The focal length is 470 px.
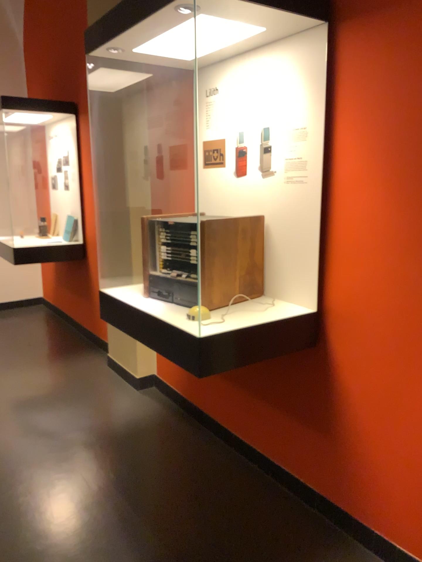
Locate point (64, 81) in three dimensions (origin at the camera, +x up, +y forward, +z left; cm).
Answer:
(166, 403, 125)

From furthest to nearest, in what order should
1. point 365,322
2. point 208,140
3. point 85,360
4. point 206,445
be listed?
point 85,360, point 206,445, point 208,140, point 365,322

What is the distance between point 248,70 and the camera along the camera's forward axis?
2109mm

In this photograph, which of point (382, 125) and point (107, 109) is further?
point (107, 109)

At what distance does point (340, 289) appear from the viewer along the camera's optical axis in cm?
184

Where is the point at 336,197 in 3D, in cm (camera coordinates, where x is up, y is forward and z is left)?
(30, 181, -49)

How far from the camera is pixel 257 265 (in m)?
2.07

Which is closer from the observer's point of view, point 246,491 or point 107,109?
point 246,491

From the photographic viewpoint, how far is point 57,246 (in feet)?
13.5

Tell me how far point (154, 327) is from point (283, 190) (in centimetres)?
80

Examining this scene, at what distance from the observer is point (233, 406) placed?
255 centimetres

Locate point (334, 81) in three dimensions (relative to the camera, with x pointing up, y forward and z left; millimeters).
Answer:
(719, 1746, -460)

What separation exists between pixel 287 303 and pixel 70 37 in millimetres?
3261

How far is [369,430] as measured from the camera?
1794 mm

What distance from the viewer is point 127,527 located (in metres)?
1.98

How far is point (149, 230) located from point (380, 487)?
1.40 meters

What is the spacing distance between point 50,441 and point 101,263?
4.40ft

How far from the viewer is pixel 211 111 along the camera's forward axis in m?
2.39

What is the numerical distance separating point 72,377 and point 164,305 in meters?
1.82

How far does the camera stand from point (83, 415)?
9.61 ft

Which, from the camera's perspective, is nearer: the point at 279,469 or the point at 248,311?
the point at 248,311

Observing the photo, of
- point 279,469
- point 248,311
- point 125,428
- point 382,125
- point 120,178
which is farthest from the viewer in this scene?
point 120,178

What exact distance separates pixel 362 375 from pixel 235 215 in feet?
3.13
